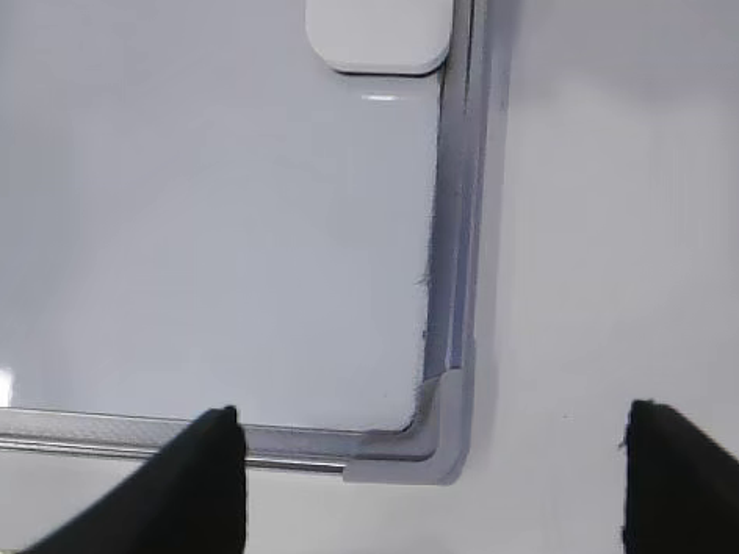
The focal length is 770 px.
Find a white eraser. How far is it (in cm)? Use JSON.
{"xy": [379, 2], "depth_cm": 32.9}
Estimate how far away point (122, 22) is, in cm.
35.5
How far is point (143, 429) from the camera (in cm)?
32.8
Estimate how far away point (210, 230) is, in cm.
34.0
